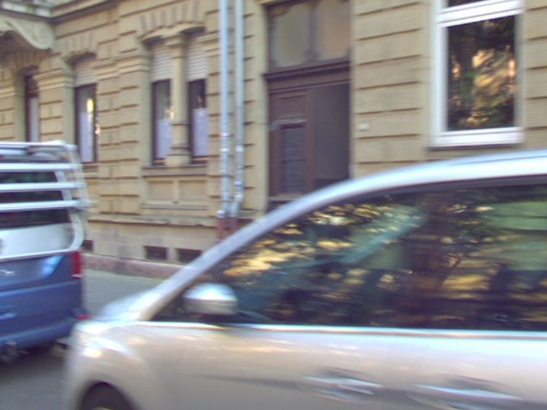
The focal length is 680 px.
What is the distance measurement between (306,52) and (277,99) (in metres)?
0.76

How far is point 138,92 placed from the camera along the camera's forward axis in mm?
11205

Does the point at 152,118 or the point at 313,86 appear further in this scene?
the point at 152,118

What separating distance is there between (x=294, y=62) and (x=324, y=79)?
4.26ft

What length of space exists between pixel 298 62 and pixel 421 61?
9.19 feet

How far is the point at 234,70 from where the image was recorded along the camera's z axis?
978 cm

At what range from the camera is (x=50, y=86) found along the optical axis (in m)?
13.2

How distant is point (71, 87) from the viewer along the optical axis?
42.8ft

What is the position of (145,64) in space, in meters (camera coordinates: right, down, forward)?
(-2.10, -2.25, 11.24)

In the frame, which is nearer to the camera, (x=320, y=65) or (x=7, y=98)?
(x=320, y=65)

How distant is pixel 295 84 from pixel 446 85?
2250 mm

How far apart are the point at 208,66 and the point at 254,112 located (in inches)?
50.2

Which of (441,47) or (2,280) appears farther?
(441,47)

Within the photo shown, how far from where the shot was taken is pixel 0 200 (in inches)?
212

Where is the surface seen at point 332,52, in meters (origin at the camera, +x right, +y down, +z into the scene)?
(0.78, -1.97, 9.09)

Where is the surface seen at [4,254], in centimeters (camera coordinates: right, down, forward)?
(-212, 38, 536)

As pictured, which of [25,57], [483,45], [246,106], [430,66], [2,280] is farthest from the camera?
[25,57]

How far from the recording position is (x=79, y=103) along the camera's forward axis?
13206 mm

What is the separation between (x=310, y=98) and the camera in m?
9.28

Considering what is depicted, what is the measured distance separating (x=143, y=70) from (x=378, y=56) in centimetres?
449

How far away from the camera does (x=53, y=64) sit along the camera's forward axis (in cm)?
1300

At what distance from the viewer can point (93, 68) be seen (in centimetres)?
1264

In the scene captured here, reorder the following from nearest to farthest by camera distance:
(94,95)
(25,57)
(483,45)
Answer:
1. (483,45)
2. (94,95)
3. (25,57)
